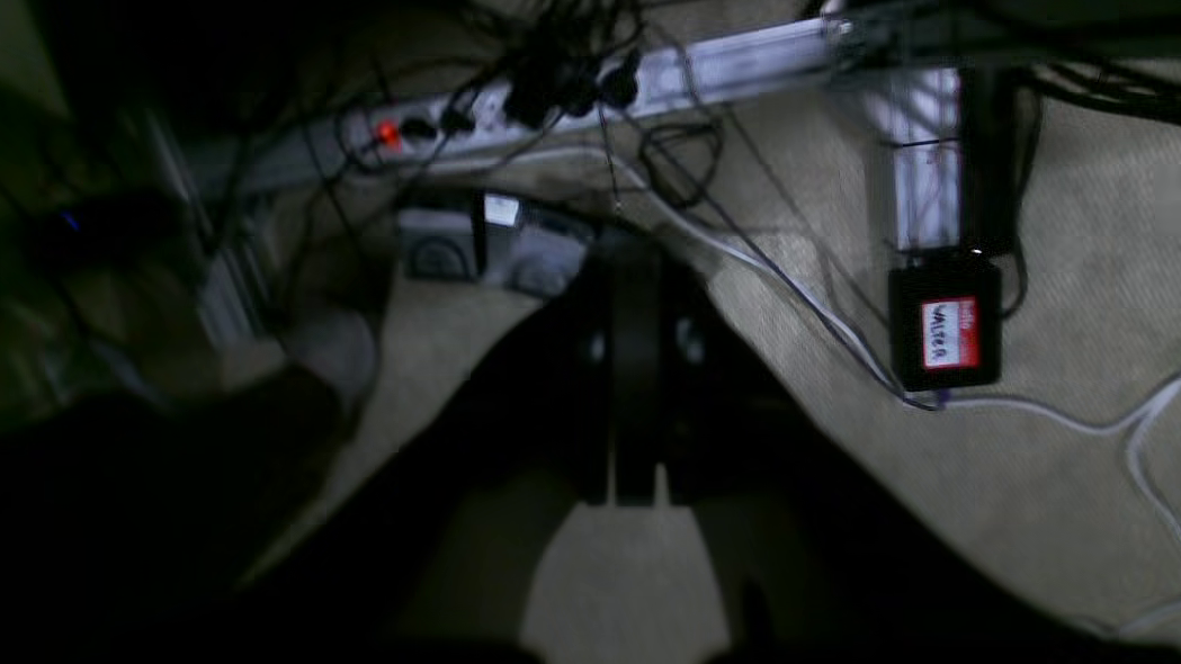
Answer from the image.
<question>Would the labelled black box seen at [948, 333] sit on the right once the photo is rotated through 180 degrees?</question>
<answer>no</answer>
<question>Which half of the picture (right or left) would you mask so that the labelled black box seen at [948, 333] stays visible?</question>
<answer>left</answer>
